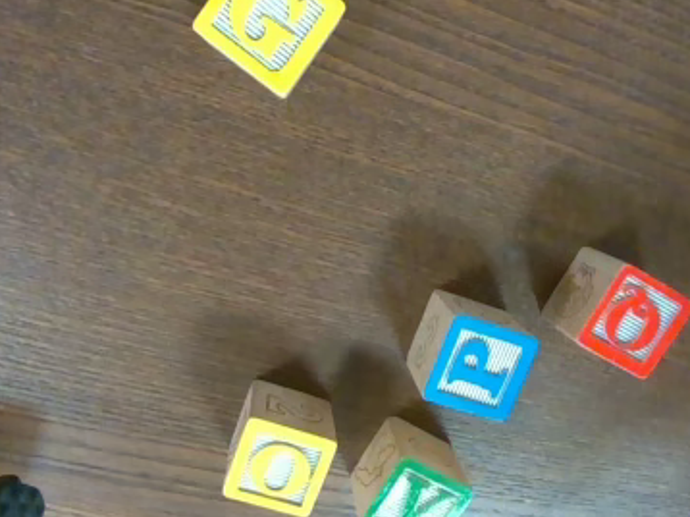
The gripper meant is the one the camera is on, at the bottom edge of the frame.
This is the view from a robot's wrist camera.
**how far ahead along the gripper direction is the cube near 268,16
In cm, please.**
11.2 cm

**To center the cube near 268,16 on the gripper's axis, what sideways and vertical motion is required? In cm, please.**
2.1 cm to the left, 6.4 cm up

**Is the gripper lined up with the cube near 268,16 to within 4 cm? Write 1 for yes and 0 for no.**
0

